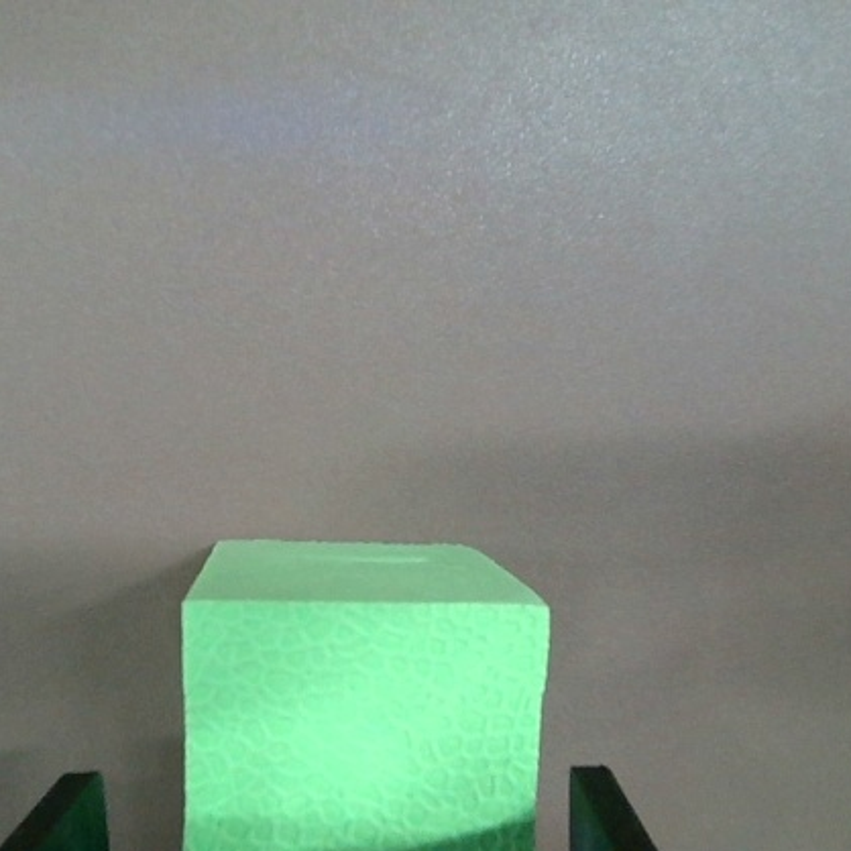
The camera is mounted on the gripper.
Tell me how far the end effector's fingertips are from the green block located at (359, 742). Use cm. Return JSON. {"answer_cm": 3.8}
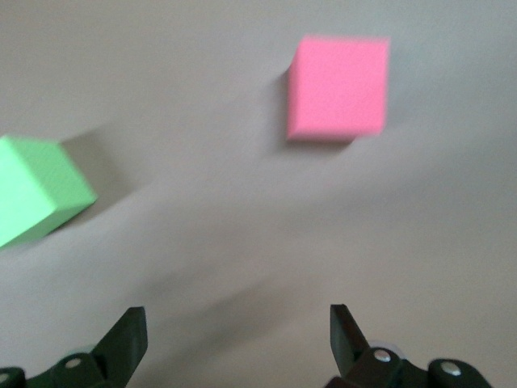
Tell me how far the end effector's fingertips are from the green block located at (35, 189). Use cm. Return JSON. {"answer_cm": 16.9}
